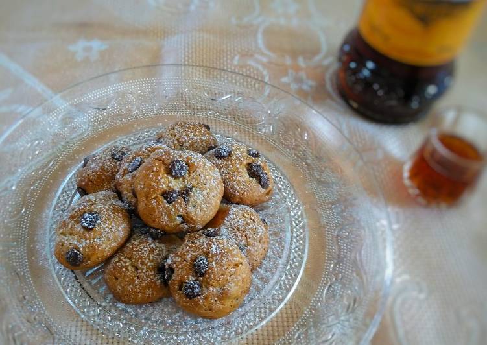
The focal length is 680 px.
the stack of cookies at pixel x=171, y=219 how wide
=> 4.8 inches
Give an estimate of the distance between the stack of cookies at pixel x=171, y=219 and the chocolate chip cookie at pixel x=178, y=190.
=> 0.7 inches
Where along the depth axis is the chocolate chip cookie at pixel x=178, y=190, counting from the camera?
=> 16.3 inches
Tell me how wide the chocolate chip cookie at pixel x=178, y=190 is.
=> 2.1 inches
